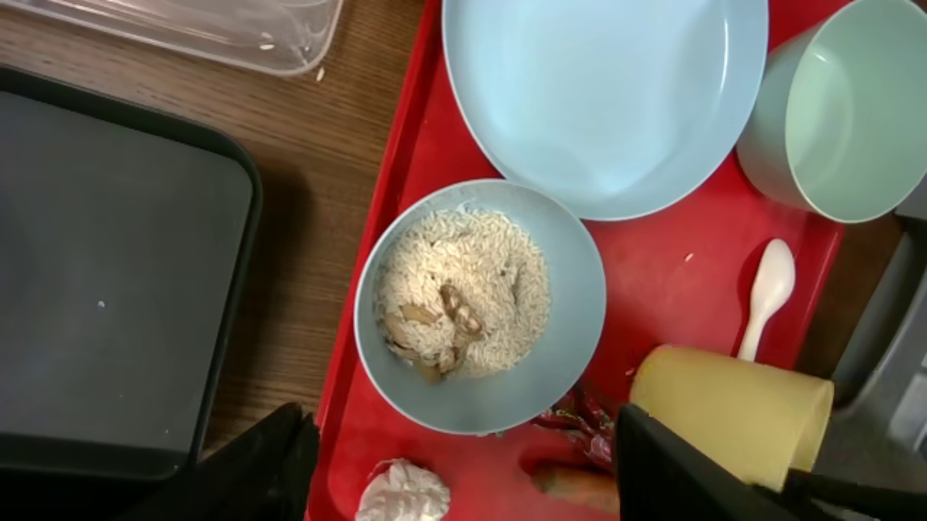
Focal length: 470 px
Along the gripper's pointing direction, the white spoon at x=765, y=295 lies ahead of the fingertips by 20 centimetres.
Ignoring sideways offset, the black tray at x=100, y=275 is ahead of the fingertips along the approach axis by 11 centimetres.
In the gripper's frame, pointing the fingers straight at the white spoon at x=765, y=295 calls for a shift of 20 centimetres right and 8 centimetres down.
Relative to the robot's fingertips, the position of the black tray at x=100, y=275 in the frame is higher.
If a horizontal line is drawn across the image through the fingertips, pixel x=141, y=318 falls above it.
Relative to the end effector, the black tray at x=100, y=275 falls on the left.
